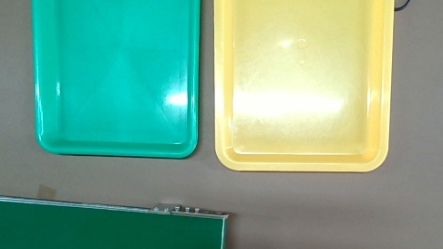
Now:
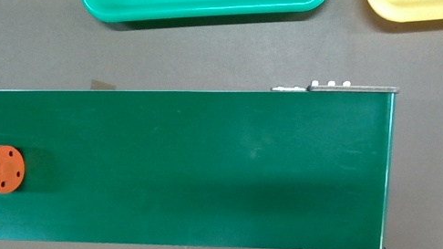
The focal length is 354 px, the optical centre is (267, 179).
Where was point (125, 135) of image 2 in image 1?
[54, 232]
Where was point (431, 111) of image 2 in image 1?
[263, 222]
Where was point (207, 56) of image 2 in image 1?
[119, 176]
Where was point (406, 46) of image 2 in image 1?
[247, 181]
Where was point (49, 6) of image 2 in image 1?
[14, 135]
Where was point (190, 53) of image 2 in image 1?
[108, 173]
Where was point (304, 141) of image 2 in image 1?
[167, 244]
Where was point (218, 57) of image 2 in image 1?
[126, 177]
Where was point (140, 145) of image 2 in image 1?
[63, 239]
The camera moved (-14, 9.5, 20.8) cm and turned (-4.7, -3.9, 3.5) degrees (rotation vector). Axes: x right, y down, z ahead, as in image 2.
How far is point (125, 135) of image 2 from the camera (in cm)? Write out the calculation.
Same point in image 1: (54, 232)
Lens distortion: small
With the camera's turn undone = (54, 232) rotated by (4.7, 3.9, -3.5) degrees = (90, 213)
Parallax in y = 213 - 135 = 78 px
Pixels from centre = 213 - 179 = 34 px
Depth = (focal length · move down - pixels from centre · move ahead) / parallax = (354 · 9.5 - 34 · 20.8) / 78 = (3363 - 707.2) / 78 = 2655.8 / 78 = 34.0 cm
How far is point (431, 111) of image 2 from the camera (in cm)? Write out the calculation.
Same point in image 1: (263, 222)
Lens distortion: small
With the camera's turn undone = (263, 222) rotated by (4.7, 3.9, -3.5) degrees = (289, 192)
Parallax in x = 289 - 431 = -142 px
Pixels from centre = 289 - 267 = 22 px
Depth = (focal length · move right - pixels from centre · move ahead) / parallax = (354 · (-14) - 22 · 20.8) / (-142) = (-4956 - 457.6) / (-142) = -5413.6 / (-142) = 38.1 cm
